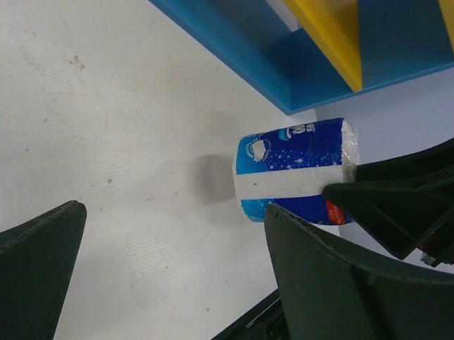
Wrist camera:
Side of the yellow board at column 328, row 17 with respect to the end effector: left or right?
right
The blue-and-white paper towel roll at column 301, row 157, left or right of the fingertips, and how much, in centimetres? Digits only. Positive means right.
+11.6
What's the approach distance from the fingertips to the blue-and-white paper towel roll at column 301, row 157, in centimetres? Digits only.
11.7
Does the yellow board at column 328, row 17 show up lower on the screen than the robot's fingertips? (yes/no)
No
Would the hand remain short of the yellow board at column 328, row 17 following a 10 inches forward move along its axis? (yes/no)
Yes
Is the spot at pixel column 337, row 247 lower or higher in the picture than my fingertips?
Lower
